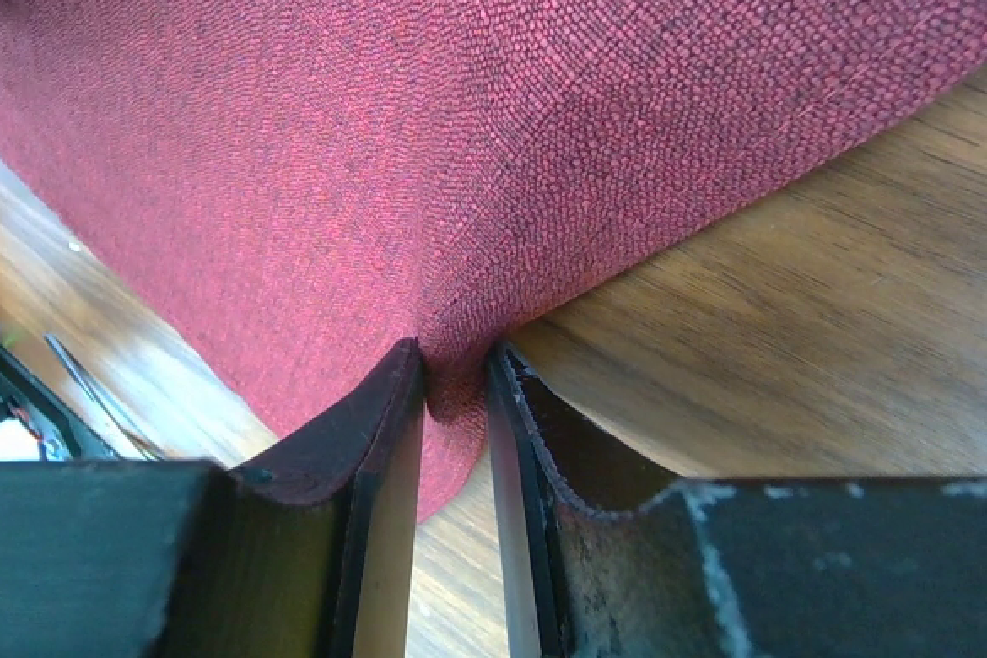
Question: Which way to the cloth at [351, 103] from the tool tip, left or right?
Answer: The answer is left.

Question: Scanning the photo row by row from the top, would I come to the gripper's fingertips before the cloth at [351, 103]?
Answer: No.

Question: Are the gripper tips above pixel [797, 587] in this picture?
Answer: Yes.

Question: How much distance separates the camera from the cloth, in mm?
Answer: Approximately 135 millimetres.

